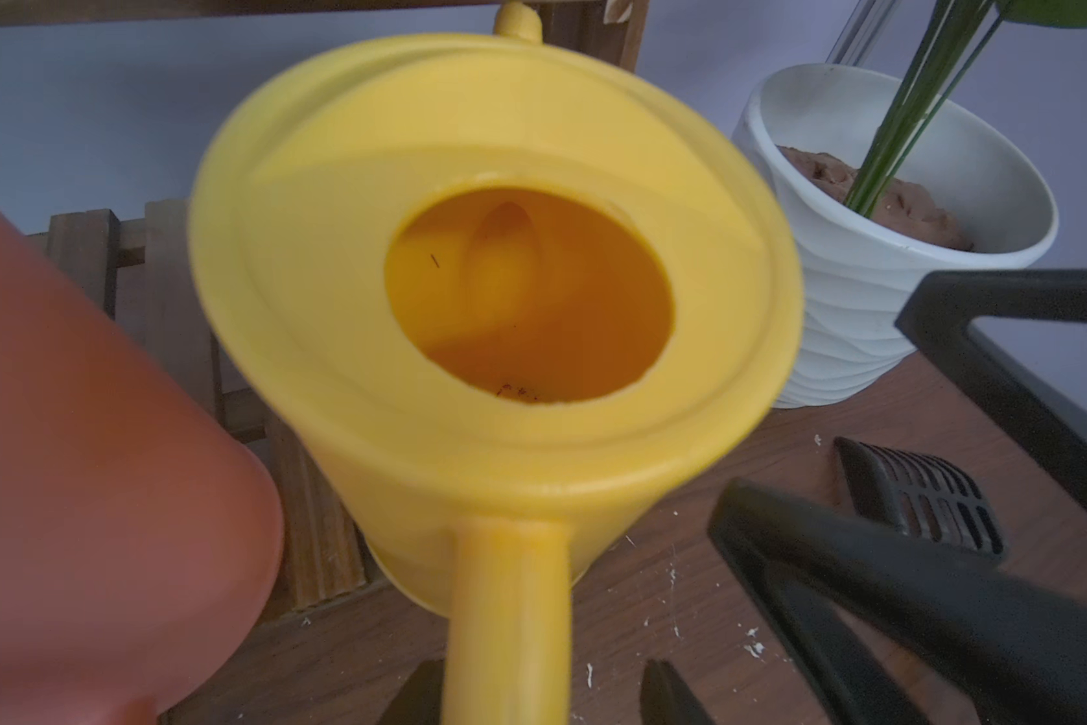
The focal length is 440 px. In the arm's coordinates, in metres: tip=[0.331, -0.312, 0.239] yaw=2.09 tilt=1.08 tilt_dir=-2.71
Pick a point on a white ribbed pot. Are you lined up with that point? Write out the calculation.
White ribbed pot: at (815, 107)
Going straight down, the gripper lands at: (541, 650)
Offset right in the image ≈ 0.213 m
Offset up in the image ≈ 0.349 m
Image right, in the arm's axes = (cos(yaw), sin(yaw)) = (cos(2.09), sin(2.09)) = (-0.496, 0.868)
Image up, in the arm's axes = (-sin(yaw), cos(yaw)) = (-0.868, -0.496)
Move = offset right × image right + offset up × image up = 0.213 × (-0.496, 0.868) + 0.349 × (-0.868, -0.496) = (-0.409, 0.012) m
Target = tip + move = (0.331, -0.312) + (-0.409, 0.012) = (-0.078, -0.300) m
Length of the move = √((-0.409)² + 0.012²) = 0.409 m
Lined up (within 0.02 m)? 0.409 ≥ 0.02, so no
